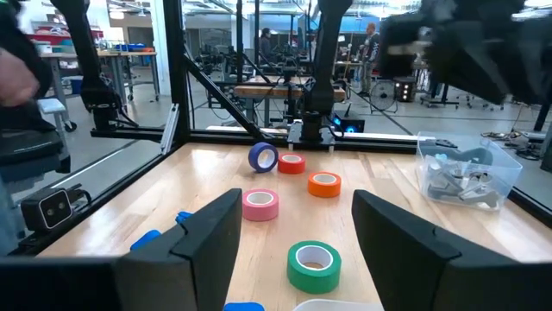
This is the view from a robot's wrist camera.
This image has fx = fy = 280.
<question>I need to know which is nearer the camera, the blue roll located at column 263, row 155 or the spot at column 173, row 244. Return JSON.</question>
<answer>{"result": "spot at column 173, row 244"}</answer>
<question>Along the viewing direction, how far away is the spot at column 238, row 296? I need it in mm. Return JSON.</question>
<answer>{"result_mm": 297}</answer>
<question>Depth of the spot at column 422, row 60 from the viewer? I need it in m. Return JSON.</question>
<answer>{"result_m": 0.280}</answer>
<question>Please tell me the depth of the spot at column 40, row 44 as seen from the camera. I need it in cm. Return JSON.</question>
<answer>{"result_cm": 304.4}</answer>
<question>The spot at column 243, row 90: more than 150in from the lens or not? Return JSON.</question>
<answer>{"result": false}</answer>
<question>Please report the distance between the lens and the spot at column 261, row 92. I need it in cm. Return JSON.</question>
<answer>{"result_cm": 171.5}</answer>
